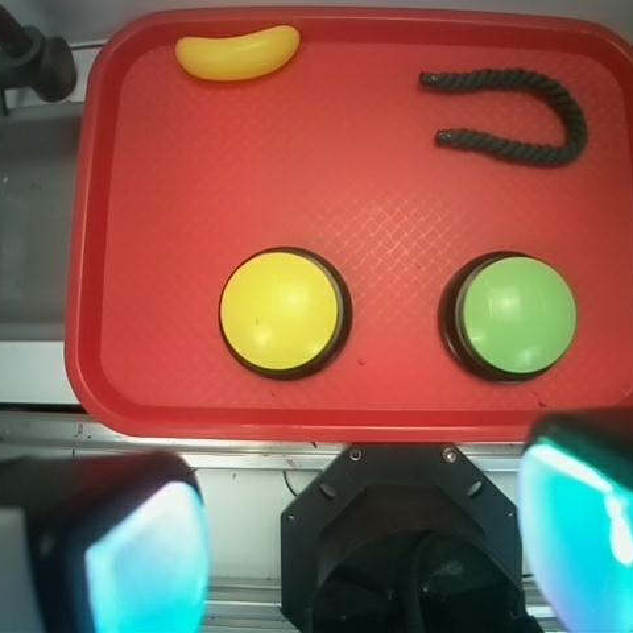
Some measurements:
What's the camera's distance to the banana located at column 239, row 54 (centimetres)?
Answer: 28.9 centimetres
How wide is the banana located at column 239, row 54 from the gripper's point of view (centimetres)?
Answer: 3.0 centimetres
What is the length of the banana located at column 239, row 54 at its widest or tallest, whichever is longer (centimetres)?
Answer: 8.6 centimetres
